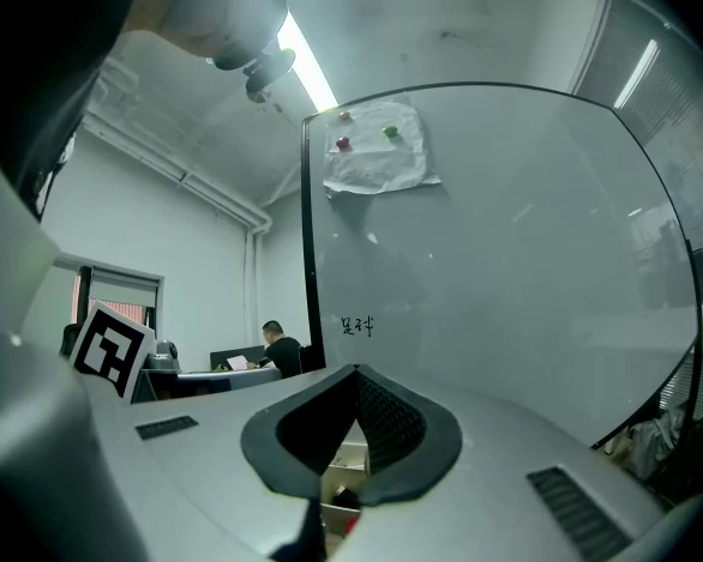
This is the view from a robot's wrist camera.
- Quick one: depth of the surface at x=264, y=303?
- Approximately 268 cm.
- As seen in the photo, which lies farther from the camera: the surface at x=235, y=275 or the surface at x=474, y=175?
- That's the surface at x=235, y=275.
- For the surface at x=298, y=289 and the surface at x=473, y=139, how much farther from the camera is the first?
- Roughly 228 cm.
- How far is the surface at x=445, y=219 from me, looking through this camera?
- Roughly 25 cm.
